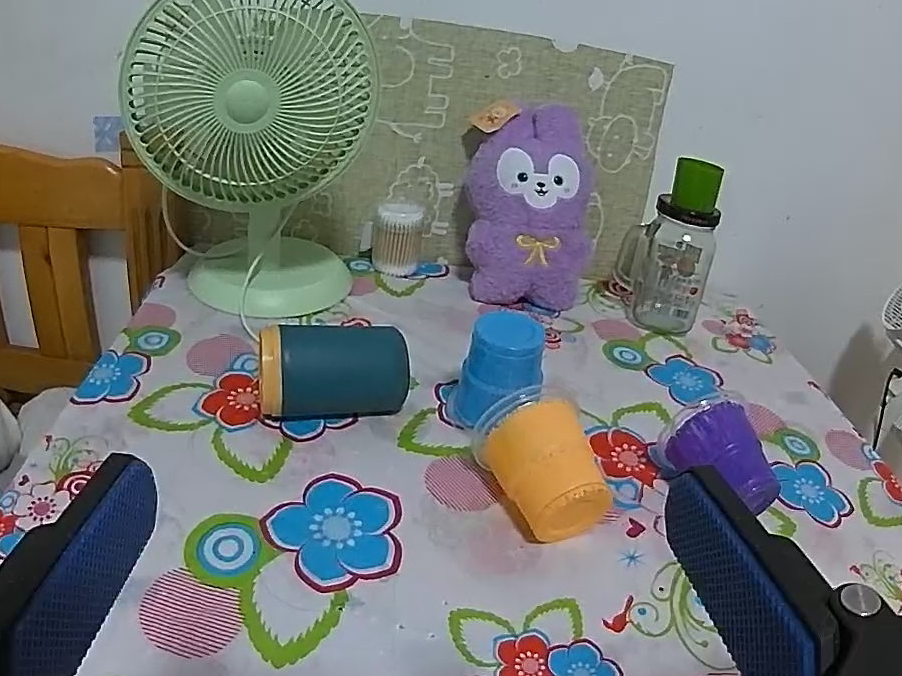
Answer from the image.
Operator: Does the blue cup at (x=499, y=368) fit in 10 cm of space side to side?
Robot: yes
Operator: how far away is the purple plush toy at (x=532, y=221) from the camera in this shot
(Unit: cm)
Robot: approx. 62.5 cm
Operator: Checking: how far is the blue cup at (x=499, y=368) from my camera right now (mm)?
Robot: approx. 421 mm
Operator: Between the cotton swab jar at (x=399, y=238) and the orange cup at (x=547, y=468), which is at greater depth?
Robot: the cotton swab jar
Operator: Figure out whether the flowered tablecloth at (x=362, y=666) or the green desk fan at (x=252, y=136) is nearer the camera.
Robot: the flowered tablecloth
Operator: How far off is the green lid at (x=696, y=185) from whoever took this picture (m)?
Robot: approx. 0.574 m
